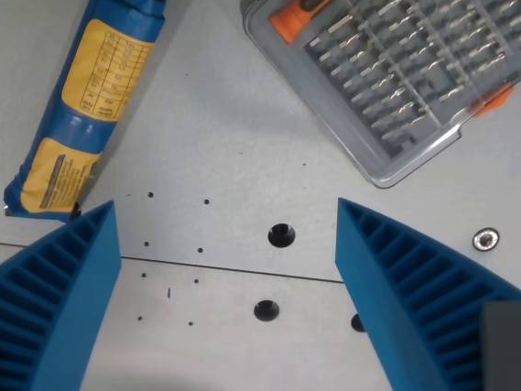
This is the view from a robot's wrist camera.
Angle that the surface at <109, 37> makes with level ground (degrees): 15°
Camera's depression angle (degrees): 65°
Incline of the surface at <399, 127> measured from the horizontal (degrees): 6°
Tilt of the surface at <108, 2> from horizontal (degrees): 34°
